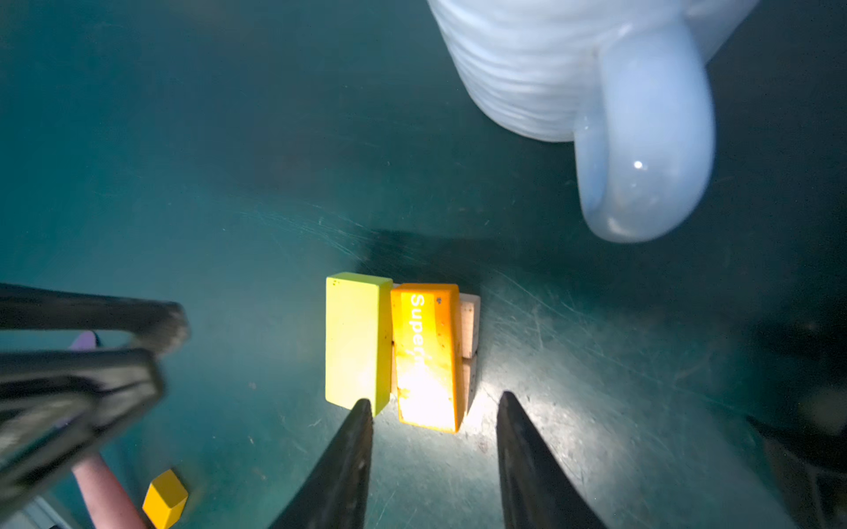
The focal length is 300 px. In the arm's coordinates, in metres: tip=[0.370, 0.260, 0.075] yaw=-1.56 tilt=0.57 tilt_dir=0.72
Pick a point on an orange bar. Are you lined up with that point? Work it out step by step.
Orange bar: pixel (425, 305)
Spot straight below the gripper: (453, 367)
Gap right in the image ≈ -0.012 m
Gap up in the image ≈ 0.024 m
Image right, in the arm's axes = (cos(yaw), sin(yaw)) = (cos(-1.56), sin(-1.56)) = (0.011, -1.000)
Image up, in the arm's axes = (-sin(yaw), cos(yaw)) = (1.000, 0.011)
Move = gap right × image right + gap up × image up = -0.012 × (0.011, -1.000) + 0.024 × (1.000, 0.011) = (0.024, 0.012) m
Goal = tip + move = (0.370, 0.260) + (0.024, 0.012) = (0.394, 0.272) m
Length of the move = √(0.024² + 0.012²) = 0.027 m
Lined up (within 0.02 m)? 0.027 ≥ 0.02, so no
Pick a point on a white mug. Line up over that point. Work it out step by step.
White mug: pixel (631, 122)
Spot straight below the gripper: (453, 367)
Gap right in the image ≈ 0.051 m
Gap up in the image ≈ 0.073 m
Image right, in the arm's axes = (cos(yaw), sin(yaw)) = (cos(-1.56), sin(-1.56)) = (0.011, -1.000)
Image up, in the arm's axes = (-sin(yaw), cos(yaw)) = (1.000, 0.011)
Move = gap right × image right + gap up × image up = 0.051 × (0.011, -1.000) + 0.073 × (1.000, 0.011) = (0.074, -0.050) m
Goal = tip + move = (0.370, 0.260) + (0.074, -0.050) = (0.444, 0.210) m
Length of the move = √(0.074² + (-0.050)²) = 0.089 m
Already lined up (within 0.02 m)? 0.089 ≥ 0.02, so no
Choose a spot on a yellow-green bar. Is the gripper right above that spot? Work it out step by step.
Yellow-green bar: pixel (357, 294)
Spot straight below the gripper: (453, 367)
Gap right in the image ≈ -0.046 m
Gap up in the image ≈ 0.025 m
Image right, in the arm's axes = (cos(yaw), sin(yaw)) = (cos(-1.56), sin(-1.56)) = (0.011, -1.000)
Image up, in the arm's axes = (-sin(yaw), cos(yaw)) = (1.000, 0.011)
Move = gap right × image right + gap up × image up = -0.046 × (0.011, -1.000) + 0.025 × (1.000, 0.011) = (0.024, 0.046) m
Goal = tip + move = (0.370, 0.260) + (0.024, 0.046) = (0.394, 0.306) m
Length of the move = √(0.024² + 0.046²) = 0.052 m
Lined up (within 0.02 m)? 0.052 ≥ 0.02, so no
